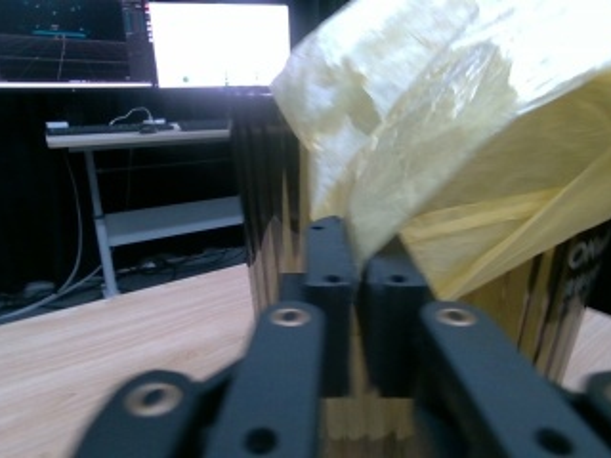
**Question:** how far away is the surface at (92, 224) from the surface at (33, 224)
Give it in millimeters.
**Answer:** Approximately 241 millimeters.

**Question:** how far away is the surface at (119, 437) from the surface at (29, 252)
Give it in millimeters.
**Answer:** Approximately 2121 millimeters.

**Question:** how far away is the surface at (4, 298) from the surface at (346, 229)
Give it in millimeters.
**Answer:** Approximately 2134 millimeters.

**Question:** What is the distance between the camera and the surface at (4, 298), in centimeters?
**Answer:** 176.7 centimeters or so.

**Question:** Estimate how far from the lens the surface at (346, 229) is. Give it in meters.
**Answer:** 0.107 meters or so.

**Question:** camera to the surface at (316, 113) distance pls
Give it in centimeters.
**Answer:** 14.9 centimeters or so.

